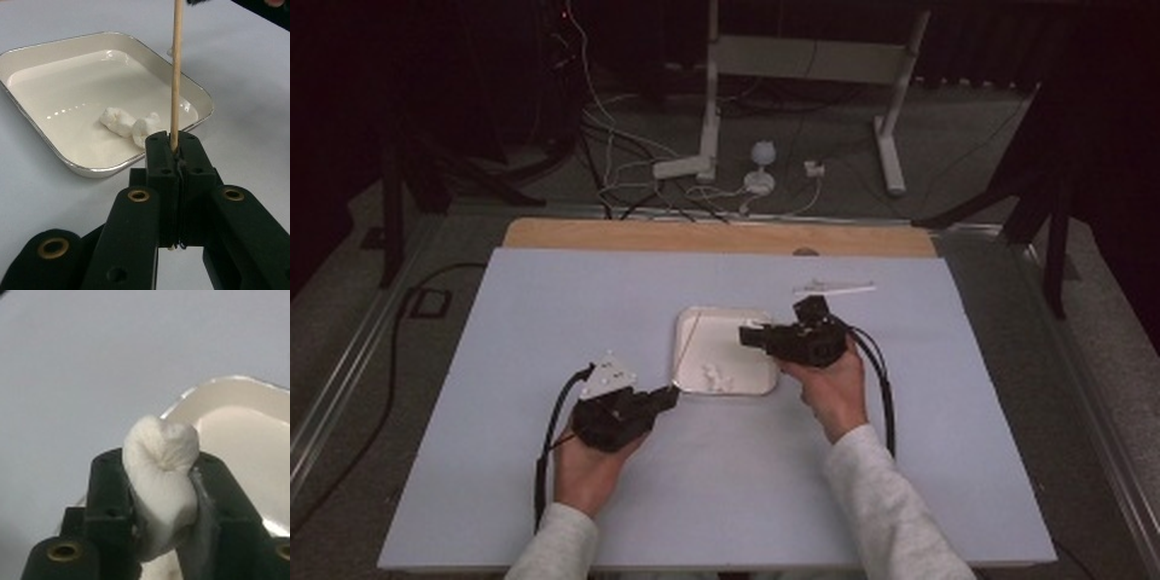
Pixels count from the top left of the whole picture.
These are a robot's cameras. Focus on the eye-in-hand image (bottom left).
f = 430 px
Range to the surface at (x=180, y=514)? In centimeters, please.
approx. 9.0 cm
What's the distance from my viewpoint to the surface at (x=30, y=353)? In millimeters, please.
approx. 380 mm
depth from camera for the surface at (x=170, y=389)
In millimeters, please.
approx. 284 mm
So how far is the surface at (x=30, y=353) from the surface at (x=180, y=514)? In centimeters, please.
approx. 32.3 cm
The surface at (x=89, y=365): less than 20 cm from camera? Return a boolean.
false
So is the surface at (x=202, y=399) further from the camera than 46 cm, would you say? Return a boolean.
false
